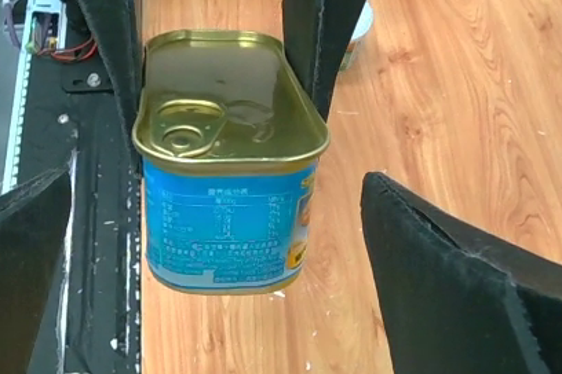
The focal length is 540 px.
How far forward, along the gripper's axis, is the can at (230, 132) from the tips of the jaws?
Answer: 1.2 centimetres
